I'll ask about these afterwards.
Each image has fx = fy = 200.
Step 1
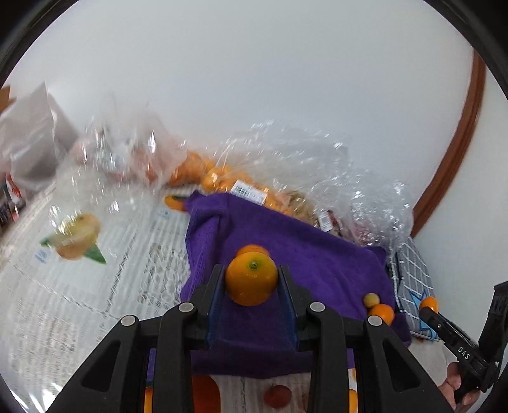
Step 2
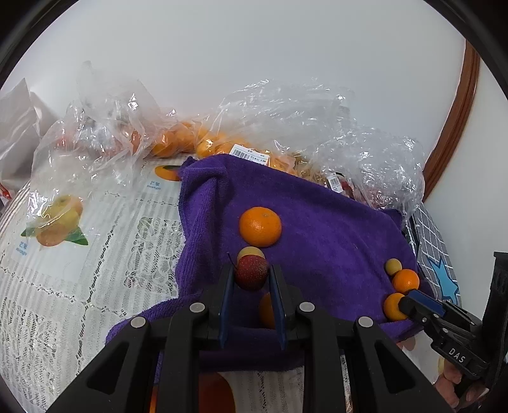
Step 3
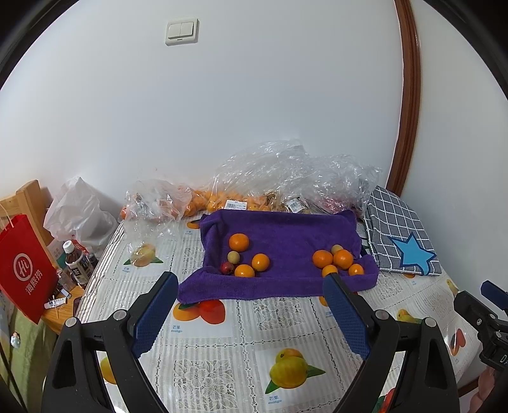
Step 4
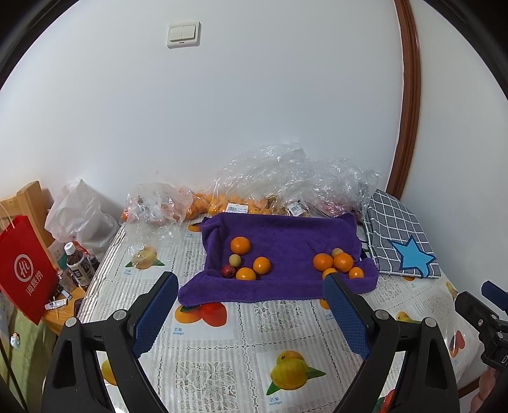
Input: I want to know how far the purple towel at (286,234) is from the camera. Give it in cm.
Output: 47.0 cm
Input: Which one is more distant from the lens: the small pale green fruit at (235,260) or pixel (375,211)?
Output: pixel (375,211)
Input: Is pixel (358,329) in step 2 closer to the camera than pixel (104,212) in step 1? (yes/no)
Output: yes
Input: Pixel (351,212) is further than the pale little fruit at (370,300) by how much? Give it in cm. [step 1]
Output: 13.8 cm
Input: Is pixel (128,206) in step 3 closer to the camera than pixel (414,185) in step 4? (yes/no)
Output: yes
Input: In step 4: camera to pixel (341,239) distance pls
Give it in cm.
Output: 45.4 cm
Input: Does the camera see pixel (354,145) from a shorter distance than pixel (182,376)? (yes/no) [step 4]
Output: no
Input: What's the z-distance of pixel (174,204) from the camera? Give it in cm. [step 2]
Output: 19.6 cm
